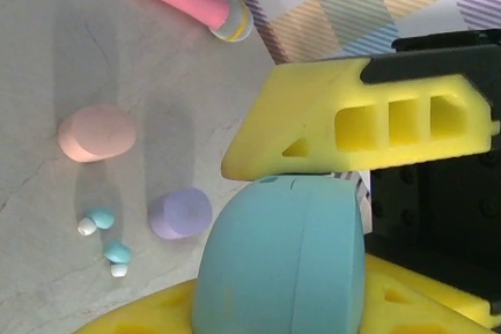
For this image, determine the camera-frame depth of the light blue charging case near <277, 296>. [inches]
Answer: 2.5 in
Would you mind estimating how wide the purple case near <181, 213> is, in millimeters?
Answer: 41 mm
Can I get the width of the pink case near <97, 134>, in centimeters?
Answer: 4.1 cm
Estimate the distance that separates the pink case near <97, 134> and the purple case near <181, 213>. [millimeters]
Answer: 96 mm
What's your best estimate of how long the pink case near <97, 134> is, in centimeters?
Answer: 5.9 cm
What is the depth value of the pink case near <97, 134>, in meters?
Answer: 0.340 m
